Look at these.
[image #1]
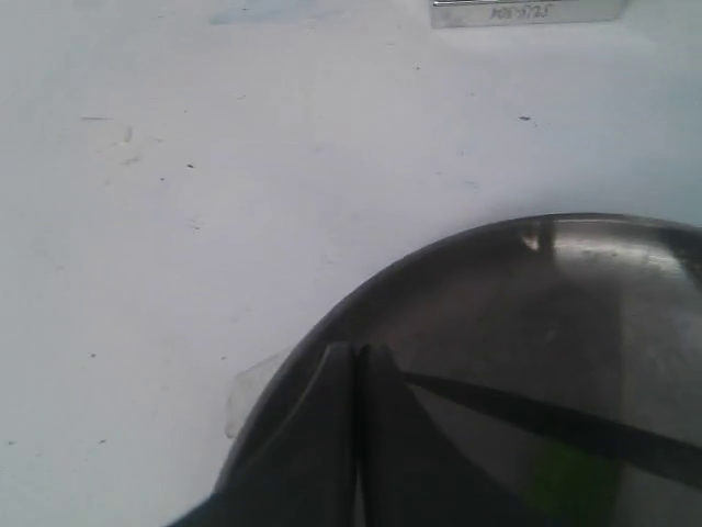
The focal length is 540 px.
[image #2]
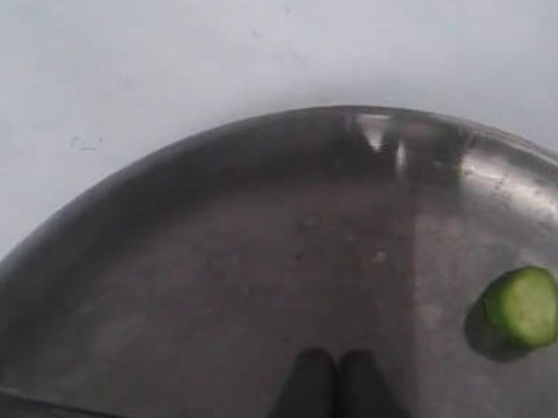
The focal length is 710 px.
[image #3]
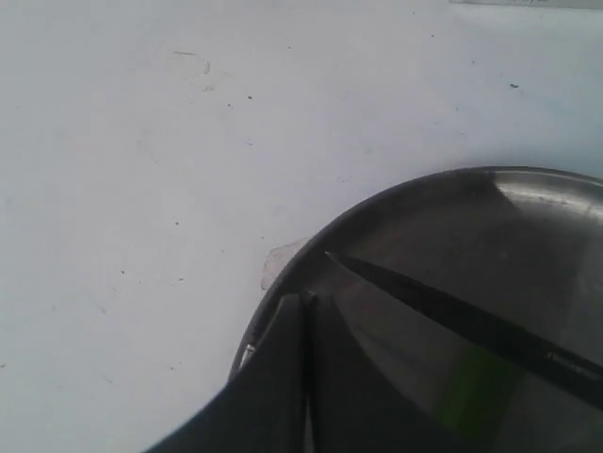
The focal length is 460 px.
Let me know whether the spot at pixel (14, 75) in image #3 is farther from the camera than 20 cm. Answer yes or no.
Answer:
Yes
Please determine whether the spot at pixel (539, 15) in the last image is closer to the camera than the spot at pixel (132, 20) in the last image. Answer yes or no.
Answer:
Yes
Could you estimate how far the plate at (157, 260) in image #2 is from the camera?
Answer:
About 20.2 cm
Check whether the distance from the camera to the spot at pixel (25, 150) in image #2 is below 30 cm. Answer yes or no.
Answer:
Yes
